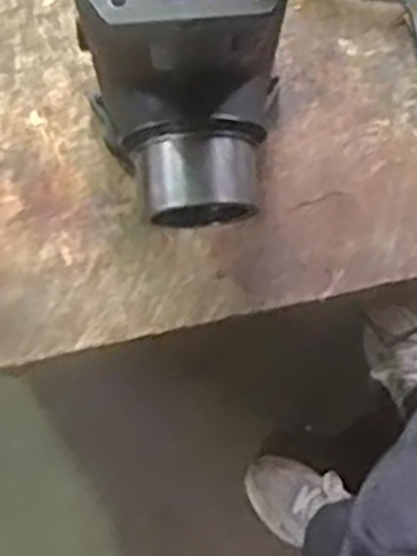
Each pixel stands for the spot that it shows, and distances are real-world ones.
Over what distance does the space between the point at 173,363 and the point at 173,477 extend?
0.178m

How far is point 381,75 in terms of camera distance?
3.138 ft

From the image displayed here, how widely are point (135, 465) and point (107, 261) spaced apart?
1.989 ft

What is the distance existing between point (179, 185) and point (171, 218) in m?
0.032

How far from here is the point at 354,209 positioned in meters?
0.929

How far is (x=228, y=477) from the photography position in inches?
60.09

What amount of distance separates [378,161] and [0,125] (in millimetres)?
394

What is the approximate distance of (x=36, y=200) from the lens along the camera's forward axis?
92.6 centimetres

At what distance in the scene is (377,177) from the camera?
936mm

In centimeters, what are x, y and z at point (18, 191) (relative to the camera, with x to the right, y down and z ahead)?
(-19.1, -8.9, 92.5)

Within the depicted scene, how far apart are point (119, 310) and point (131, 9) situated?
422mm

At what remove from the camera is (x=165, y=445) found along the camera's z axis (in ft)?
4.954

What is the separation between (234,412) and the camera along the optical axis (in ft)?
5.222

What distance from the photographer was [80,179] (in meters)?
0.926

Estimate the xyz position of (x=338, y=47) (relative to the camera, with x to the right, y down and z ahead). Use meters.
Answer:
(0.140, -0.248, 0.955)

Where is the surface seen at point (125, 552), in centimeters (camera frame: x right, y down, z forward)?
(-11.7, 38.4, 137.2)

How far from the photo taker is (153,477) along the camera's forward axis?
1.461 meters

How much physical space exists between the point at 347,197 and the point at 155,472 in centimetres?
69.3
